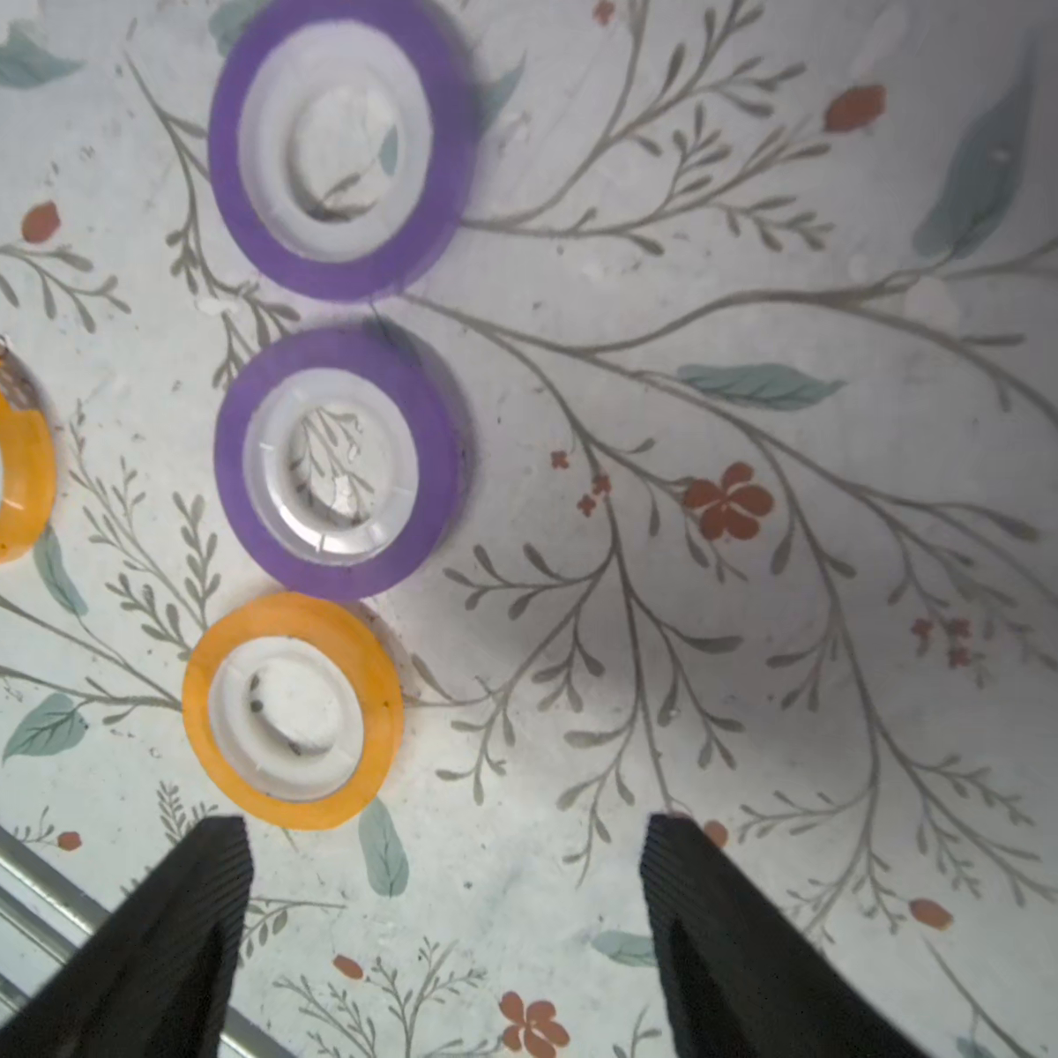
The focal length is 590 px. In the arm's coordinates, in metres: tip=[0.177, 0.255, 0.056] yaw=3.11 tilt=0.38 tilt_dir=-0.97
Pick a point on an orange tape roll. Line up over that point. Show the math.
Orange tape roll: pixel (288, 696)
Where the gripper would land: (491, 716)
Offset right in the image ≈ -0.052 m
Offset up in the image ≈ -0.001 m
Image right, in the arm's axes = (cos(yaw), sin(yaw)) = (cos(3.11), sin(3.11)) = (-1.000, 0.032)
Image up, in the arm's axes = (-sin(yaw), cos(yaw)) = (-0.032, -1.000)
Move = offset right × image right + offset up × image up = -0.052 × (-1.000, 0.032) + (-0.001) × (-0.032, -1.000) = (0.052, -0.001) m
Goal = tip + move = (0.177, 0.255) + (0.052, -0.001) = (0.229, 0.254) m
Distance to move = √(0.052² + (-0.001)²) = 0.052 m
Lined up to begin with (within 0.02 m)? 0.052 ≥ 0.02, so no
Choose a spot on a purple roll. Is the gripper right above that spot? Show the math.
Purple roll: pixel (318, 46)
Where the gripper would land: (491, 716)
Offset right in the image ≈ -0.035 m
Offset up in the image ≈ 0.131 m
Image right, in the arm's axes = (cos(yaw), sin(yaw)) = (cos(3.11), sin(3.11)) = (-1.000, 0.032)
Image up, in the arm's axes = (-sin(yaw), cos(yaw)) = (-0.032, -1.000)
Move = offset right × image right + offset up × image up = -0.035 × (-1.000, 0.032) + 0.131 × (-0.032, -1.000) = (0.031, -0.132) m
Goal = tip + move = (0.177, 0.255) + (0.031, -0.132) = (0.208, 0.123) m
Distance to move = √(0.031² + (-0.132)²) = 0.136 m
Lined up (within 0.02 m)? 0.136 ≥ 0.02, so no
